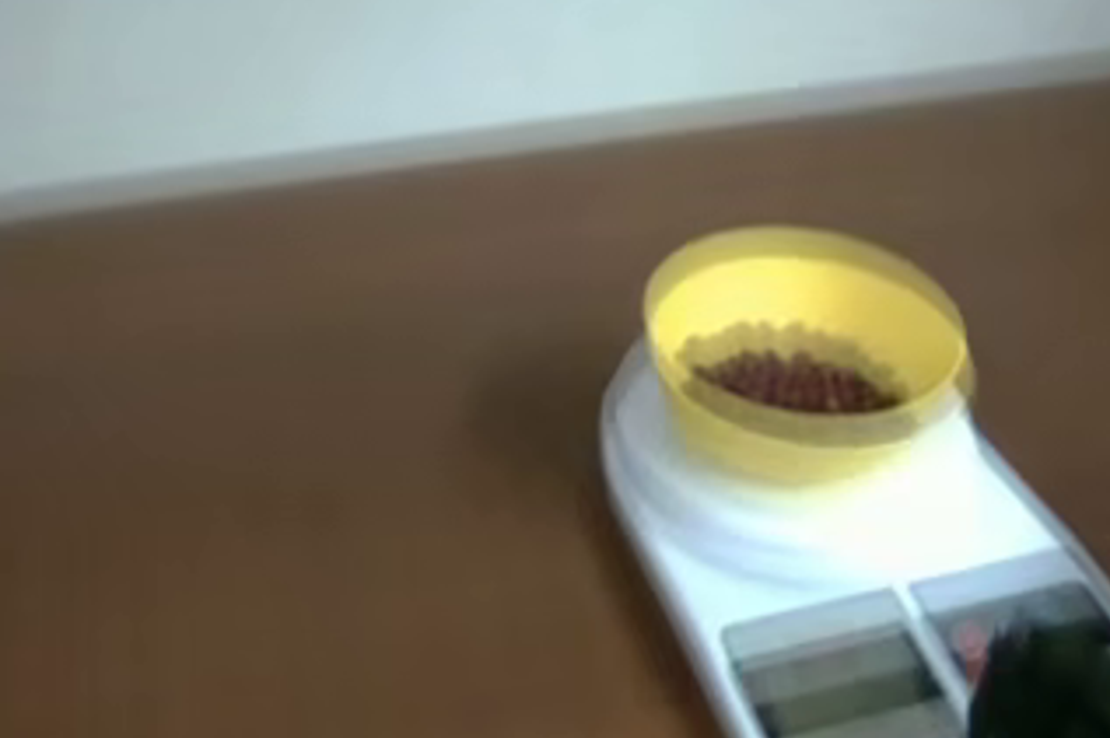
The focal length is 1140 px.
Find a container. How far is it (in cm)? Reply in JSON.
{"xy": [786, 288], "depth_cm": 48.3}
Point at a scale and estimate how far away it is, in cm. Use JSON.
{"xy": [838, 589], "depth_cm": 41.0}
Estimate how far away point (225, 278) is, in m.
0.63
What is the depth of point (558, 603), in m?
0.44
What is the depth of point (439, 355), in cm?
56.9
